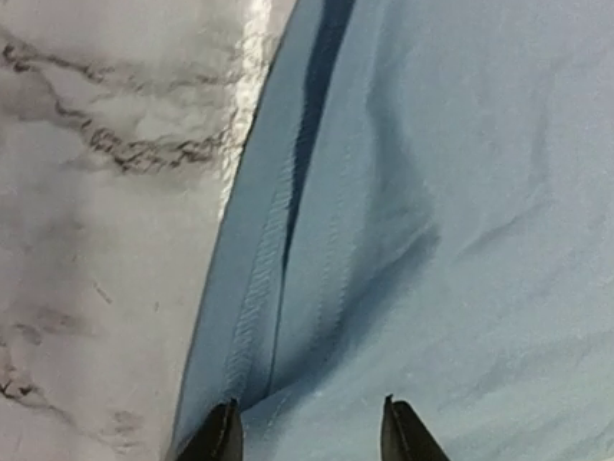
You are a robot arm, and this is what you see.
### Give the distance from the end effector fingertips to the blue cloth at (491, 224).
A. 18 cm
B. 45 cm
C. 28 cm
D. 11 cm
D.

